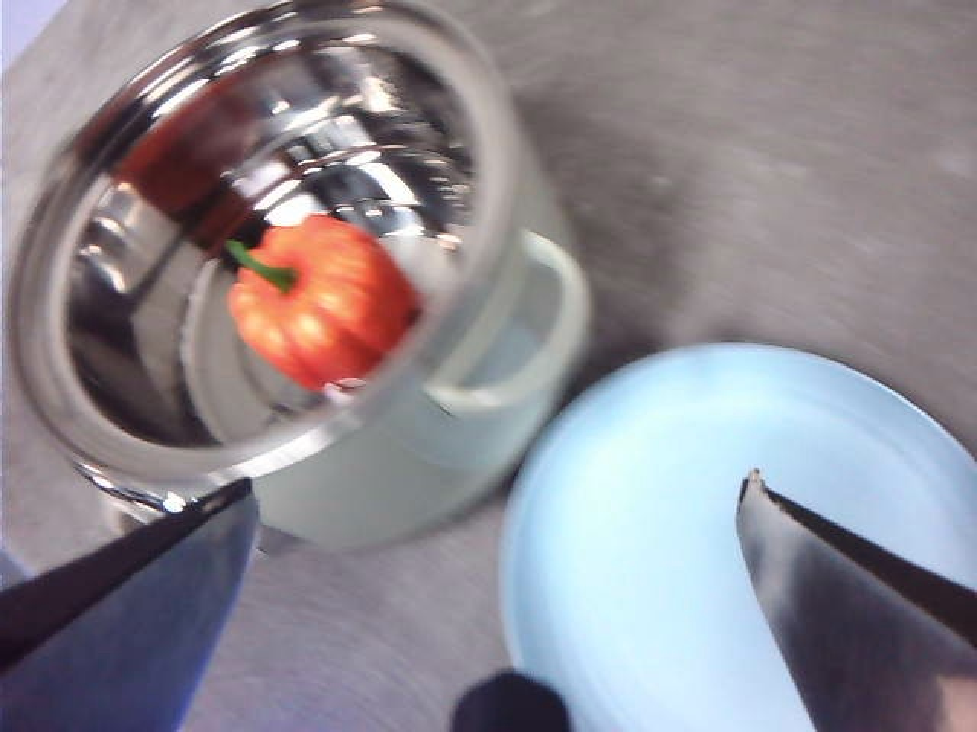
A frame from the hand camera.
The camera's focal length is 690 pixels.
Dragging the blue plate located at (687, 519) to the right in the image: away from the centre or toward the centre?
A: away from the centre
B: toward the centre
A
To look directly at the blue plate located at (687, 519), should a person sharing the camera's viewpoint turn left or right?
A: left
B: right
B
